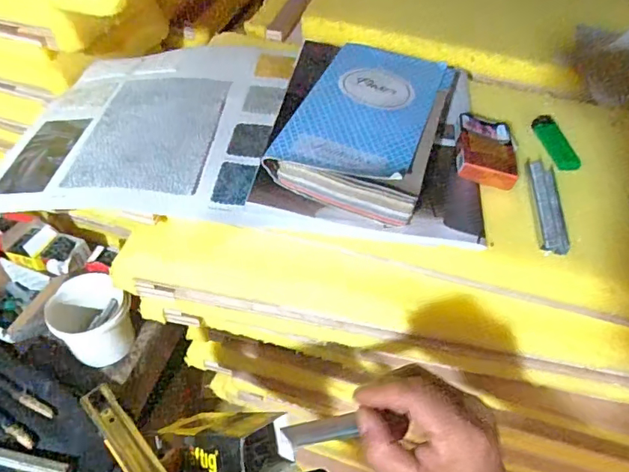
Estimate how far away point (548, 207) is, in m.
0.435
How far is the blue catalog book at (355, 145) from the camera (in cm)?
48.0
